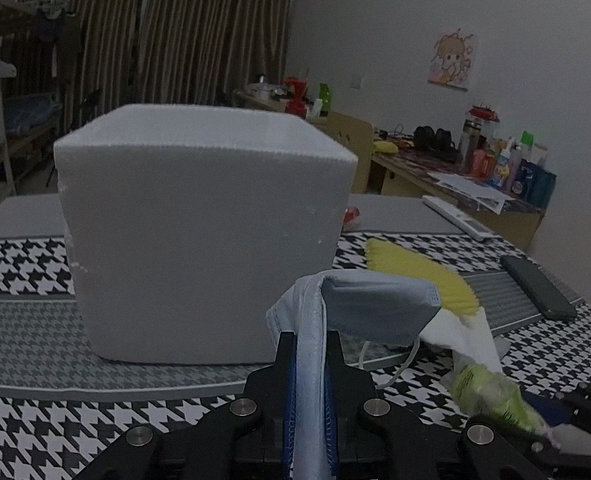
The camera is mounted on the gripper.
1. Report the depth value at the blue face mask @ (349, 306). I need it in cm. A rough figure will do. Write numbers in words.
Thirteen centimetres
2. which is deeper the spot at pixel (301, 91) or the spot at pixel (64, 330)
The spot at pixel (301, 91)
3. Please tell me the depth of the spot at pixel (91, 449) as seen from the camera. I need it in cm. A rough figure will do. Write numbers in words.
Fifteen centimetres
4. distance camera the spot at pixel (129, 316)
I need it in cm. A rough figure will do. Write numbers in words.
Twenty centimetres
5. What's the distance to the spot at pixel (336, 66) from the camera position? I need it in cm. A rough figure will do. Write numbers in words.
Two hundred fifty centimetres
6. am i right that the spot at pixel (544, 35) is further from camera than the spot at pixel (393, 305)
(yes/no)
Yes
